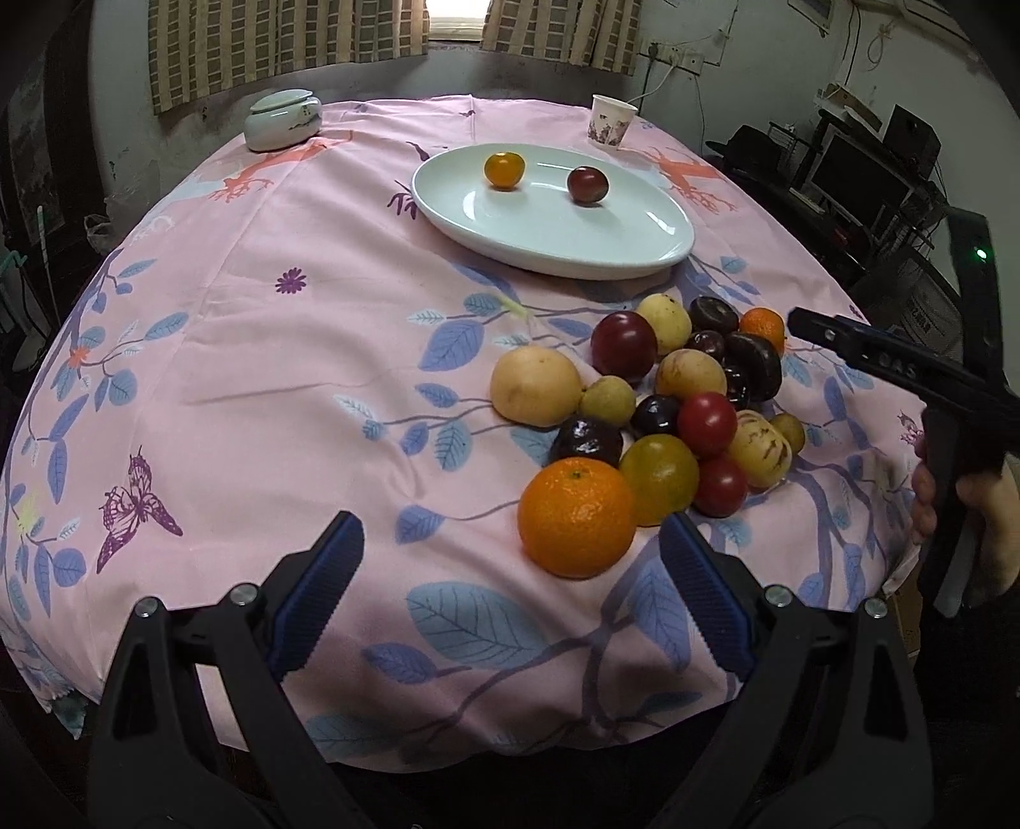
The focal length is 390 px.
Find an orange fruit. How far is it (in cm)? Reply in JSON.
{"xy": [575, 511], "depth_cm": 13.0}
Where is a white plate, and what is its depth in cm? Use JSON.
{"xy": [635, 231], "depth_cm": 33.3}
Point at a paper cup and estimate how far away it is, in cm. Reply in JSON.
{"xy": [611, 116], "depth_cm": 46.1}
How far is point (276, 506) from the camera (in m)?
0.15
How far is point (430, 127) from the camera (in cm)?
49.4
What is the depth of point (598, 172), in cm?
33.3
